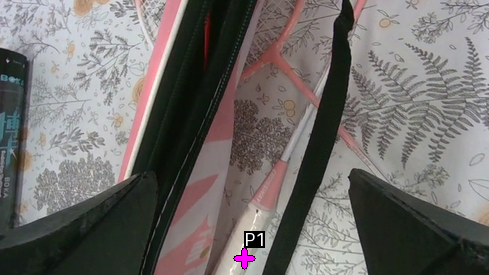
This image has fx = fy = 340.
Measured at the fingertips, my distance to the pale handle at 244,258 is 8 in.
